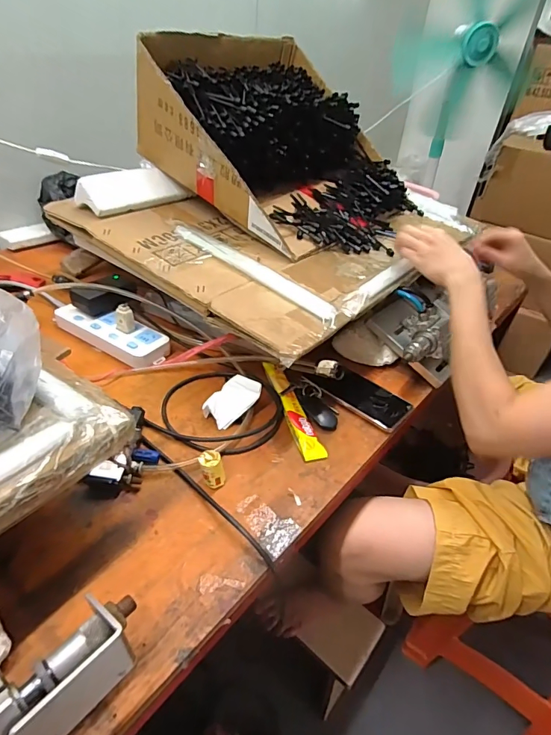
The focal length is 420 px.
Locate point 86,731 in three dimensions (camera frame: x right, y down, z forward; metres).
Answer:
(-0.142, 0.274, 0.319)

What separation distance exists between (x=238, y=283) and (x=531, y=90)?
2.11 meters

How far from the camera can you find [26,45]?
2.823 feet

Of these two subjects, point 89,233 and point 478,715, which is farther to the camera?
point 478,715

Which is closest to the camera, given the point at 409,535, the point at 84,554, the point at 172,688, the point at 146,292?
the point at 172,688

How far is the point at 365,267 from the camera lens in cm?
71.0

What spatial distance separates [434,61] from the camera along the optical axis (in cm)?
210.0

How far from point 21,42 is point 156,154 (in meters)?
0.39

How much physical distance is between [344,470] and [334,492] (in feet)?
0.12

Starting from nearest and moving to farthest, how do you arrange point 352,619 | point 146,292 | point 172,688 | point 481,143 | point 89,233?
1. point 172,688
2. point 89,233
3. point 146,292
4. point 352,619
5. point 481,143

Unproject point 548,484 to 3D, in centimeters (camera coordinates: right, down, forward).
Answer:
(38.9, 16.7, 60.5)

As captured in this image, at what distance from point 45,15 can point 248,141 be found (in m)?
0.57

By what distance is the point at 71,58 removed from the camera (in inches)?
36.90

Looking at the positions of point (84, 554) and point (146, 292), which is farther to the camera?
point (146, 292)

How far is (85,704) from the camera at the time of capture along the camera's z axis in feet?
0.93

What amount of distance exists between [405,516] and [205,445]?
0.28m

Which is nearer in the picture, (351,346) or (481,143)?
(351,346)

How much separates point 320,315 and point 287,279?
0.308 feet

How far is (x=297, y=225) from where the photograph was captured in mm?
740

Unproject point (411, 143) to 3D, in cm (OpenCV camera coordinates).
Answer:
(71.1, -117.7, 222.6)

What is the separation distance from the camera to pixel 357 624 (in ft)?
2.88

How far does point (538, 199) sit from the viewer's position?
1.71 meters

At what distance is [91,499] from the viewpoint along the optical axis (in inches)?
18.50
